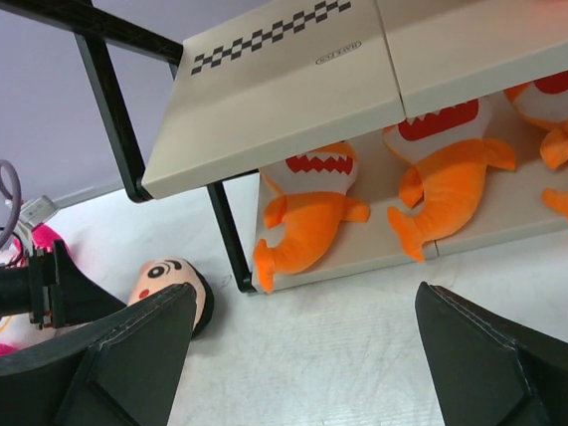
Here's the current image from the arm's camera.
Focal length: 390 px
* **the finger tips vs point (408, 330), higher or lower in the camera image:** Higher.
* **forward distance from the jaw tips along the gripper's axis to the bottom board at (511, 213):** 0.204 m.
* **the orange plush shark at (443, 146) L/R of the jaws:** Right.
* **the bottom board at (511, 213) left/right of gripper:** Right.
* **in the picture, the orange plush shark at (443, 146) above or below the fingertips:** Above.
